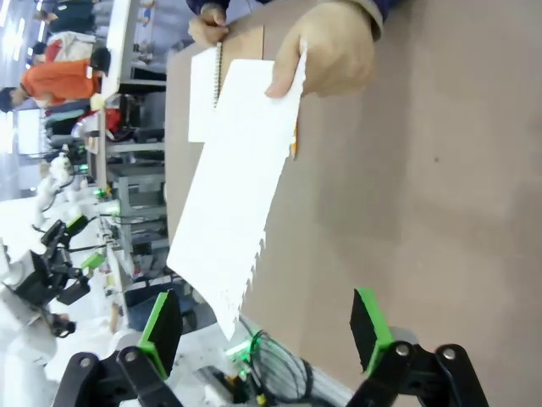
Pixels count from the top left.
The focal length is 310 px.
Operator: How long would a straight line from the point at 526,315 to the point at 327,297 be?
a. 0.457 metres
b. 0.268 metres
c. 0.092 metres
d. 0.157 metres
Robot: b
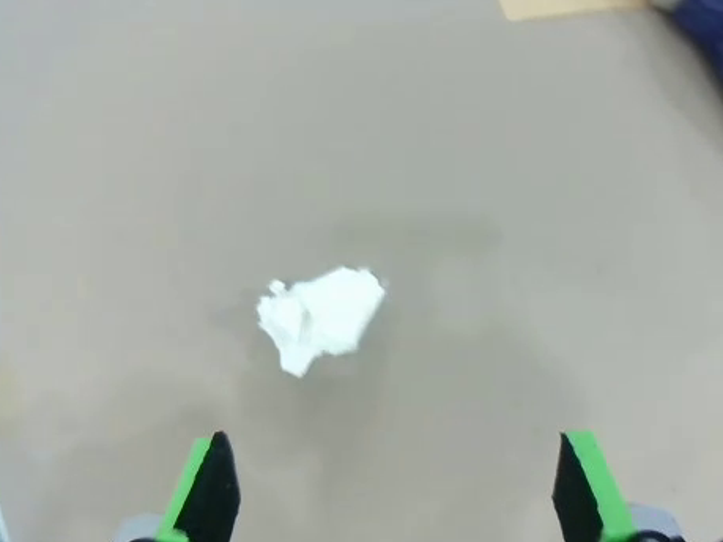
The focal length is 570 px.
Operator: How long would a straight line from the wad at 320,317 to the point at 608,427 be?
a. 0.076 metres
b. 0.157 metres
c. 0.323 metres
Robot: b
